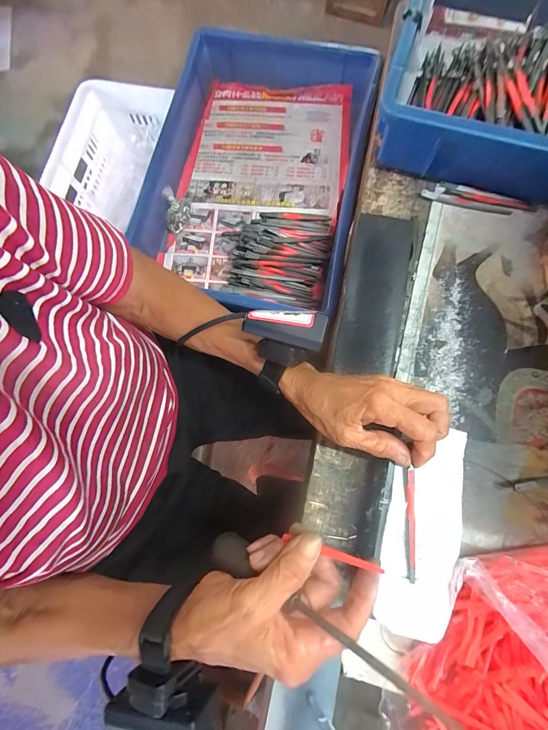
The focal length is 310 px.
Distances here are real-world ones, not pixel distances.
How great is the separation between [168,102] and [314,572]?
0.71 metres

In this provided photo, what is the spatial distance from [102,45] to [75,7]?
19.1cm

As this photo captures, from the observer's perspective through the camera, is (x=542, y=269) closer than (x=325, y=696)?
No

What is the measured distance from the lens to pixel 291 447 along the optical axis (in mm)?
900

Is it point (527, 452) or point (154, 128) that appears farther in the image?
point (154, 128)

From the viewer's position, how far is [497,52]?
11.62 inches

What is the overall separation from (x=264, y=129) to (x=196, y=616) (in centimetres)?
62.5

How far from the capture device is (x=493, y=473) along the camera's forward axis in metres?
0.30

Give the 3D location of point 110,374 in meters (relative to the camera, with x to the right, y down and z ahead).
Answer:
(-0.142, 0.008, 0.271)

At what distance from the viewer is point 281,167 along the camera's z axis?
495 mm

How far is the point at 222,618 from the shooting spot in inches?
7.51

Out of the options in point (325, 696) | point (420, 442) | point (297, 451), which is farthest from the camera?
point (297, 451)

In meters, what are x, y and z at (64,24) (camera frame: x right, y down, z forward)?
(-0.815, -1.322, 1.218)

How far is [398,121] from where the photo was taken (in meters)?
0.30

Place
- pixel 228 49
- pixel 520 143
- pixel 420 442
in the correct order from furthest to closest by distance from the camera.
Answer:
pixel 228 49
pixel 520 143
pixel 420 442

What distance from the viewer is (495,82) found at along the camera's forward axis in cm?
30.4

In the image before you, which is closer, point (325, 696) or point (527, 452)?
point (325, 696)

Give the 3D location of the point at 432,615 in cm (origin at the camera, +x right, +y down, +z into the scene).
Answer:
(11.7, 18.5, 23.1)

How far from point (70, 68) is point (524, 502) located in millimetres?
1896

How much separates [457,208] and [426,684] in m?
0.45

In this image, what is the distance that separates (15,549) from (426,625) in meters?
0.31

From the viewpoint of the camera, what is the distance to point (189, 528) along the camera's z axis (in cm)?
37.9

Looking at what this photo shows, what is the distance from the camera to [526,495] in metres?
0.29
